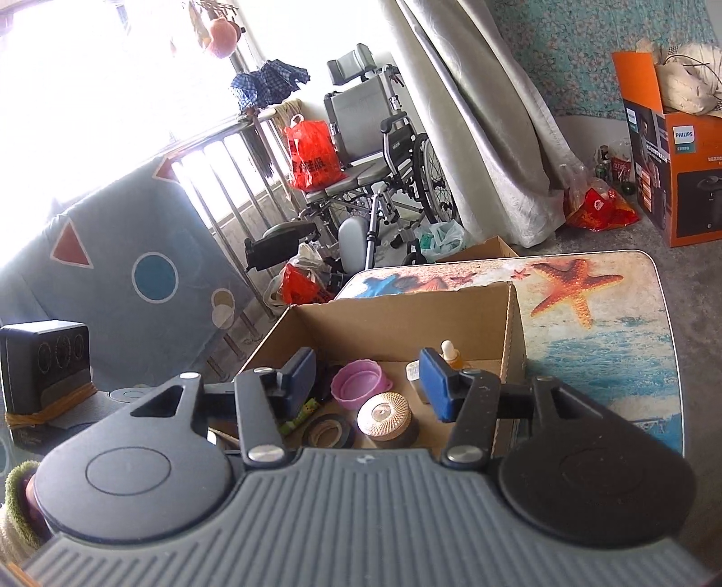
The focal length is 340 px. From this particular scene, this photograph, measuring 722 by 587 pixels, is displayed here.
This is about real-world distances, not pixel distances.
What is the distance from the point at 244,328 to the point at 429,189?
1159 millimetres

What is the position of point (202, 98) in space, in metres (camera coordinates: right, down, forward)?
(-1.000, -1.084, 1.674)

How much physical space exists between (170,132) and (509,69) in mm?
1678

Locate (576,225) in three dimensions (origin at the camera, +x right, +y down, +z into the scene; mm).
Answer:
(905, -220, 1241)

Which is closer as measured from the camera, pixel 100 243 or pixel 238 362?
pixel 100 243

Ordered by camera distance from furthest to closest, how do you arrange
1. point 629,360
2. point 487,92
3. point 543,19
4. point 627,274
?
1. point 543,19
2. point 487,92
3. point 627,274
4. point 629,360

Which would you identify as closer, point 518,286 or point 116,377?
point 518,286

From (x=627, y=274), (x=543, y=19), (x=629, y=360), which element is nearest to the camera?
(x=629, y=360)

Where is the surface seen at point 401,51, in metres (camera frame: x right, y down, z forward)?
(0.125, -0.815, 1.020)

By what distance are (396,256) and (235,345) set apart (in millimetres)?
957

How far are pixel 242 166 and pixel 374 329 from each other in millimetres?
1662

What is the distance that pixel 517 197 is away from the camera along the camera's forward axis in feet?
3.822

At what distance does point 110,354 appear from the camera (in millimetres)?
1031

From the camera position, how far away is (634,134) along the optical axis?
1.005m

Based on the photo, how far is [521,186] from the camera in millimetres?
1137

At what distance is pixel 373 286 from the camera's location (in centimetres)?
66.5

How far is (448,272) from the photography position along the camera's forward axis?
59.7cm

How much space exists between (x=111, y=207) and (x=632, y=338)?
5.334 ft

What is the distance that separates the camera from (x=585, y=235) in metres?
1.212

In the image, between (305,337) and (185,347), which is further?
(185,347)

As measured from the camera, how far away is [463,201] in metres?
1.295

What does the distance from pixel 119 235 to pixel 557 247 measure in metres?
1.825

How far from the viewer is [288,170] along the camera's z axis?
2.030m
